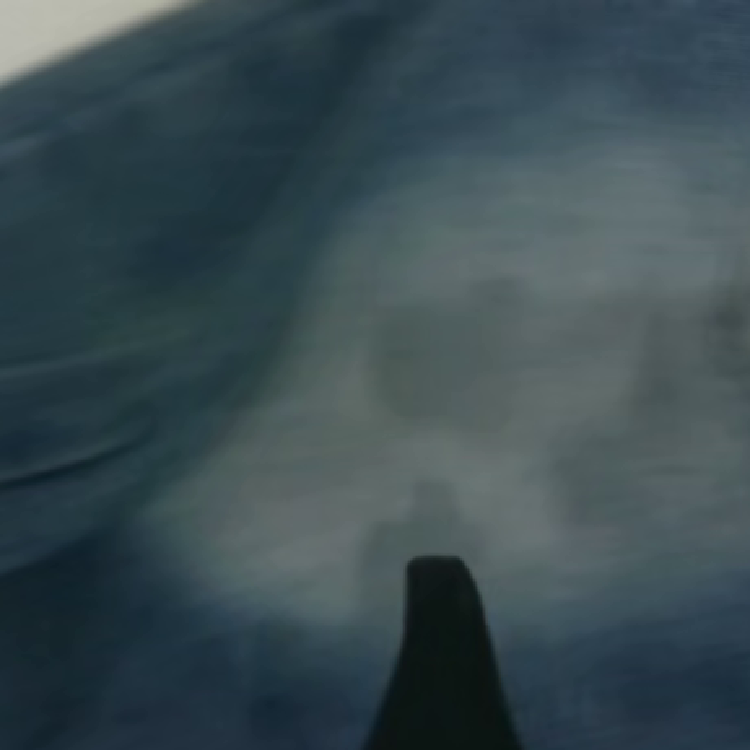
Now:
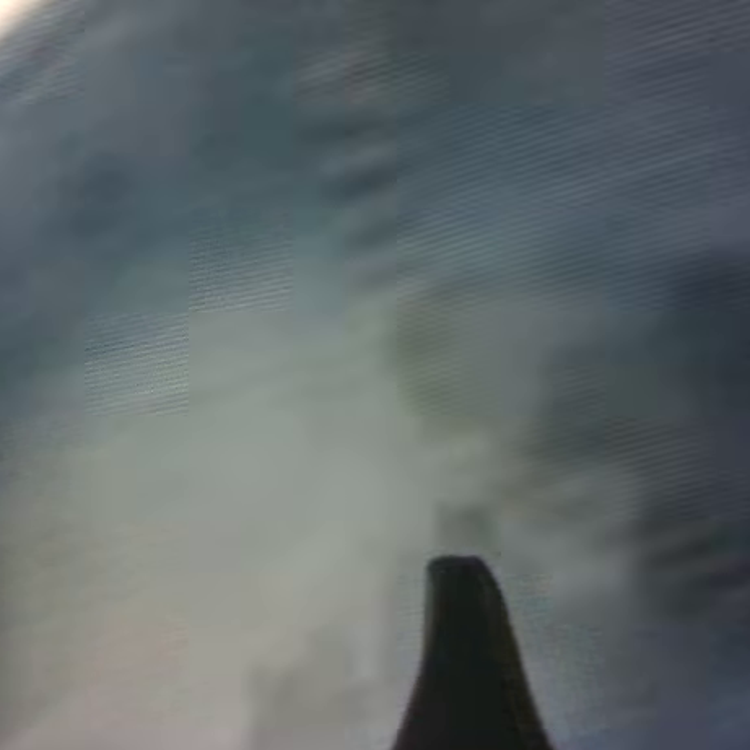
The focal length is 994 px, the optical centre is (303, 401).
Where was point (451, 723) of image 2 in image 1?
on the gripper
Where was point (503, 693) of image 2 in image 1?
on the gripper
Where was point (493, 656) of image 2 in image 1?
on the gripper
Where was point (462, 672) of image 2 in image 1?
on the gripper
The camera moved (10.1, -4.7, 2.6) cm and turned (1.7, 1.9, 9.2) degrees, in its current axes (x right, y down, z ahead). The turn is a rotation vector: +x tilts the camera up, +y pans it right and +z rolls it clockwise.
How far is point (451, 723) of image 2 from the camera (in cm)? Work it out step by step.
Same point in image 1: it moves with the camera, so can't triangulate
Estimated depth ≈ 8.9 cm
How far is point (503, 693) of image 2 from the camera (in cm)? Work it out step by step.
Same point in image 1: it moves with the camera, so can't triangulate
Estimated depth ≈ 9.4 cm
